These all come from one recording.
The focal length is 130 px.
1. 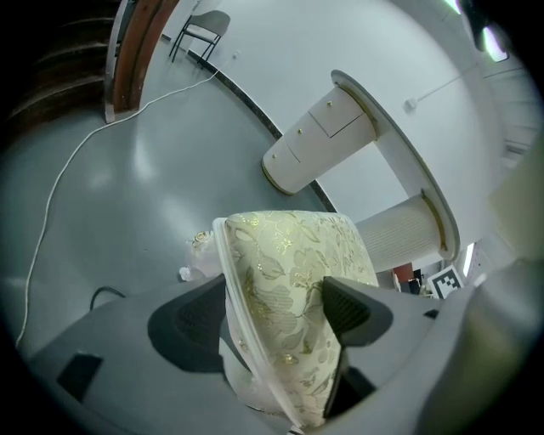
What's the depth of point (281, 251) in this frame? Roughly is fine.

Roughly 8 centimetres.

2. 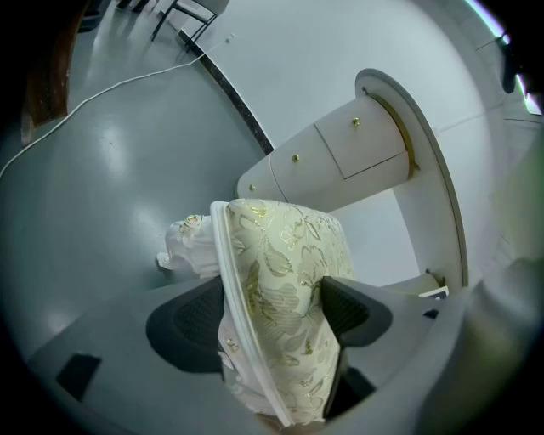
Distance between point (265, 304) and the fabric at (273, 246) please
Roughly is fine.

Roughly 4 centimetres.

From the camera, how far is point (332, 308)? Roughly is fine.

Roughly 7 centimetres.

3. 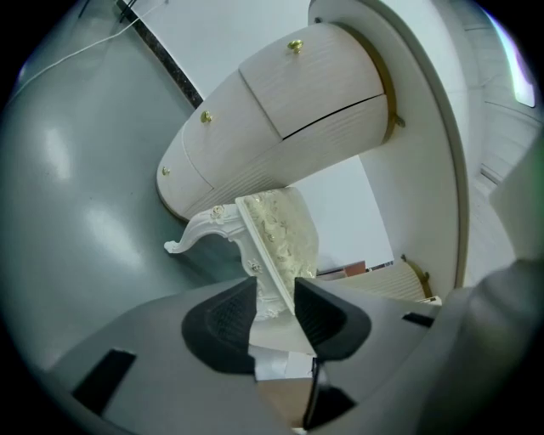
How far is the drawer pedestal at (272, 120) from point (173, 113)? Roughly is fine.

Roughly 73 centimetres.

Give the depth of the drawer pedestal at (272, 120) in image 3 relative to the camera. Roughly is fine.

Roughly 21 centimetres.

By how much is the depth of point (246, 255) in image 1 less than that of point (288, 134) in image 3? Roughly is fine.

15 centimetres.

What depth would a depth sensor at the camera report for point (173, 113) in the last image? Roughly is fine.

Roughly 49 centimetres.

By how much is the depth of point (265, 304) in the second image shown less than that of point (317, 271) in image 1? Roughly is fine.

2 centimetres.

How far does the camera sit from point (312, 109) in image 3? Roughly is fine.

Roughly 19 centimetres.

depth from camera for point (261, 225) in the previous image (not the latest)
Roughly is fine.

Roughly 8 centimetres.

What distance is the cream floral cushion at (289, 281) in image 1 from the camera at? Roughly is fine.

Roughly 8 centimetres.

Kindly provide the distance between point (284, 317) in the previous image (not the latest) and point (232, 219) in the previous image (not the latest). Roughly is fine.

Roughly 7 centimetres.

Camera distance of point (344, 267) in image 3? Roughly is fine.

Roughly 155 centimetres.

